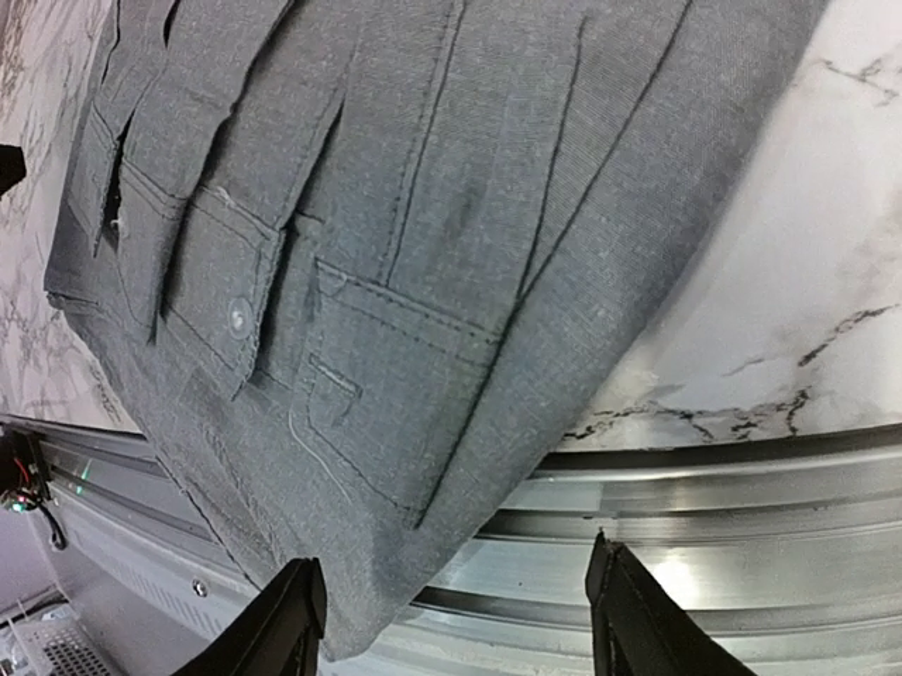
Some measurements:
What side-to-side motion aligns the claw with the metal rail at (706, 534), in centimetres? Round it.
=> right 6 centimetres
